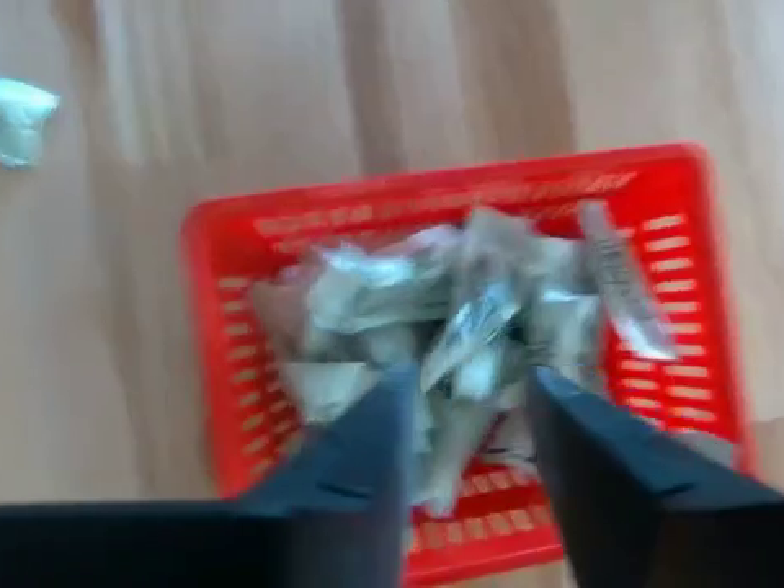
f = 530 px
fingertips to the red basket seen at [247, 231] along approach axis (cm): 6.0
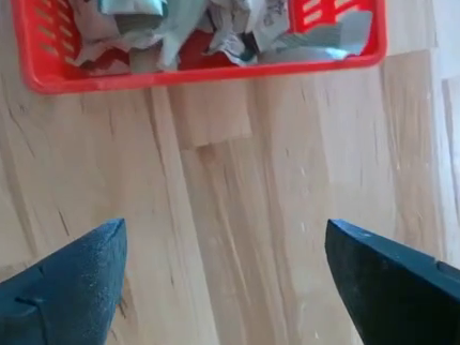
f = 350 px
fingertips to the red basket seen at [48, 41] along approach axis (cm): 5.9
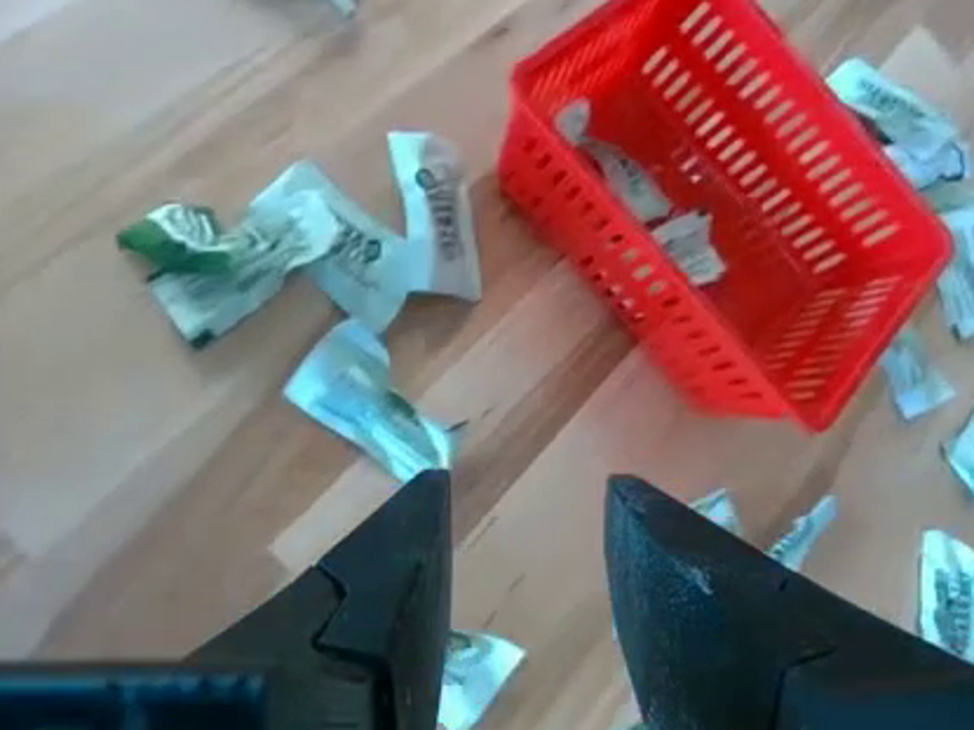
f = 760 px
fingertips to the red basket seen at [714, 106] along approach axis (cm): 23.4
